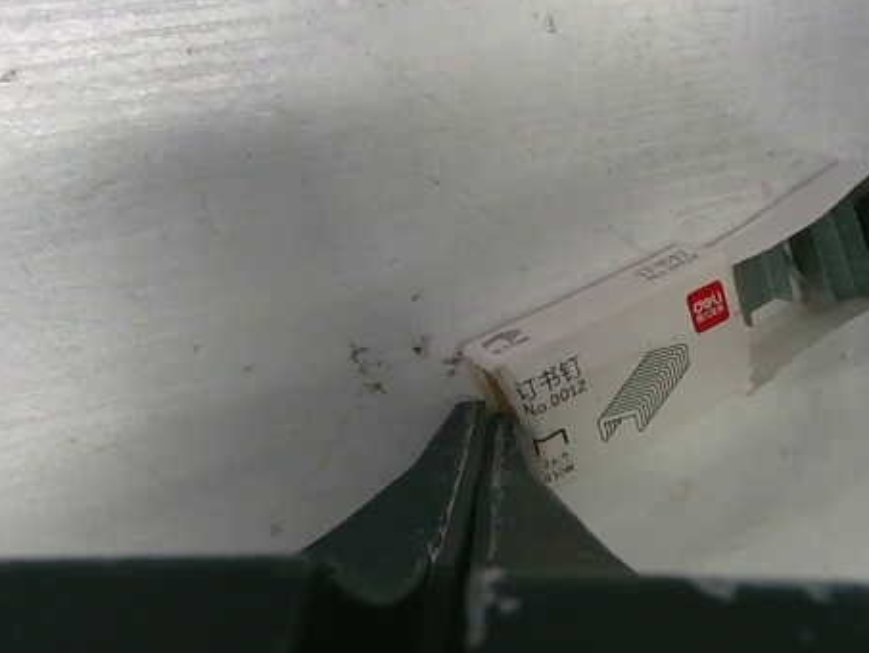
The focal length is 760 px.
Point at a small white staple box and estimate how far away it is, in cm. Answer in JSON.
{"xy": [599, 371], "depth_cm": 14.1}
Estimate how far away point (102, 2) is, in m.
0.112
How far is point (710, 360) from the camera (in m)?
0.150
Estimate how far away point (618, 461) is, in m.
0.168
